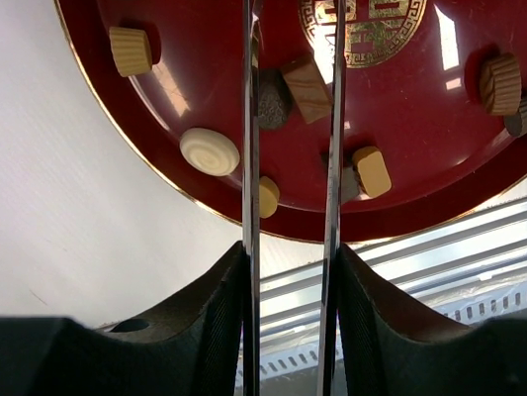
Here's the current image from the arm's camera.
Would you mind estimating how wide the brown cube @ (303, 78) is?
Best guess: 19 millimetres.
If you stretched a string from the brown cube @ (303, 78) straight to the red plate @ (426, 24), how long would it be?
Straight line: 76 millimetres.
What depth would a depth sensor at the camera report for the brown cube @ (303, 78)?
Around 215 millimetres.
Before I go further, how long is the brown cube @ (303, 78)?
That's around 35 millimetres.
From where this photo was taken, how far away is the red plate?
Roughly 215 millimetres.
